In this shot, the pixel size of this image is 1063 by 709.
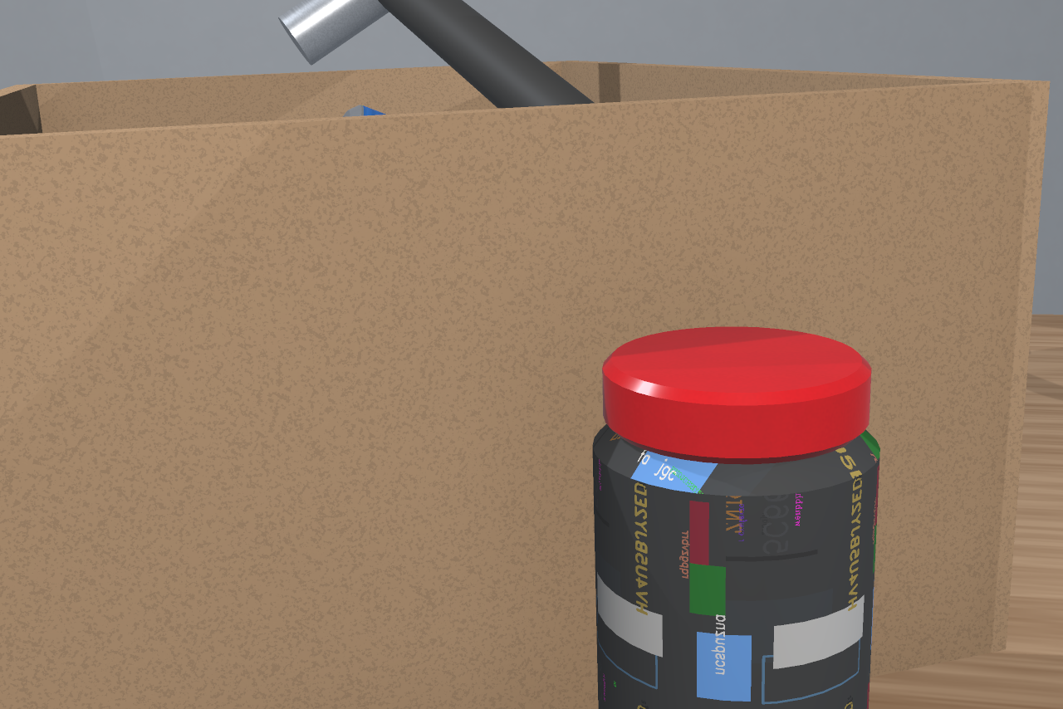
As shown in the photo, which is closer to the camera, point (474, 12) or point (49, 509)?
point (49, 509)

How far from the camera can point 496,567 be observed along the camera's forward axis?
308mm

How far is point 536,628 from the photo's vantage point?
31.6cm

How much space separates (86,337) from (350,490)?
71 millimetres

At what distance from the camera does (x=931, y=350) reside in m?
0.331

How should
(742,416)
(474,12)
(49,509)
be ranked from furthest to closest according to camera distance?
(474,12), (49,509), (742,416)

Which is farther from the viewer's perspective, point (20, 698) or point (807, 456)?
point (20, 698)

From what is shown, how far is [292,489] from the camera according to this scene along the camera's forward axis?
0.941ft

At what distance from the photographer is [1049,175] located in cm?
305.3

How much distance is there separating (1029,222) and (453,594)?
0.187 m

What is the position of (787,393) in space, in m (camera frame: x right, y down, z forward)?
(0.050, 0.008, 0.235)

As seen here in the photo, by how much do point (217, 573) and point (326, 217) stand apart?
0.090m

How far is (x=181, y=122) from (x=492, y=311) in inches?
15.58

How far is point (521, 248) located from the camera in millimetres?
289

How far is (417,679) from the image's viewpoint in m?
0.309

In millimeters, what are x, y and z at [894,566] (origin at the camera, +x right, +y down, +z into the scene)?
(105, 61, 345)

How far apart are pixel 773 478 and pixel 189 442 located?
0.134 metres

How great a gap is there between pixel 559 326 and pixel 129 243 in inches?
4.04

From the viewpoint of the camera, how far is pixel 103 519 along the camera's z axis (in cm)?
27.5

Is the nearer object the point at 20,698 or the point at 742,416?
the point at 742,416

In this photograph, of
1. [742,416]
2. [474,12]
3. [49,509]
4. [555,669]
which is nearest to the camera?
[742,416]

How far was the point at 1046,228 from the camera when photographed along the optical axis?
308.9 centimetres

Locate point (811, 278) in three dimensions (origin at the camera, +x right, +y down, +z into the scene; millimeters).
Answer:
(74, -20, 314)
